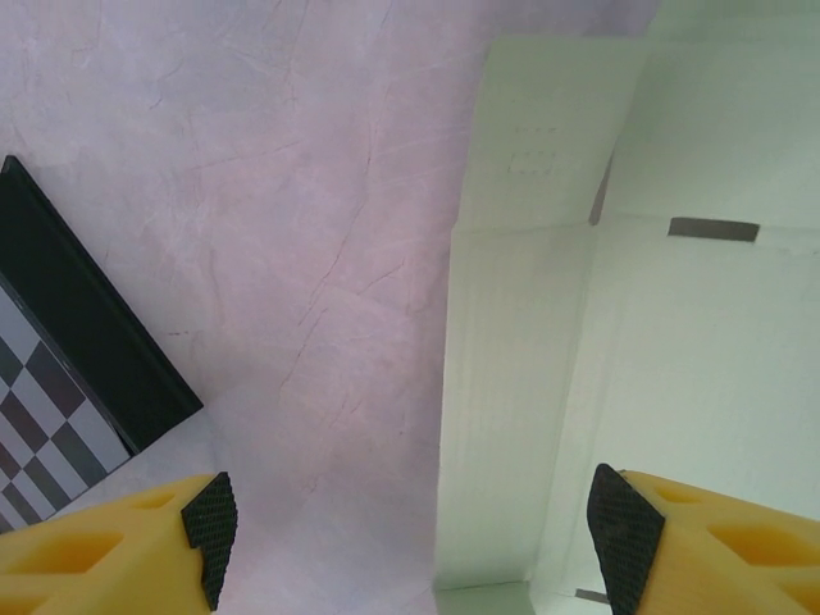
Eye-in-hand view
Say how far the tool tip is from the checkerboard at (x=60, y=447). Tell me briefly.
Straight-line range from the fingertips to the checkerboard: 12.5 inches.
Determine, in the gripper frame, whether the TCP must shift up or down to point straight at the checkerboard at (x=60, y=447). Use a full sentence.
In the end effector's frame, the vertical direction toward the checkerboard at (x=60, y=447) is down.
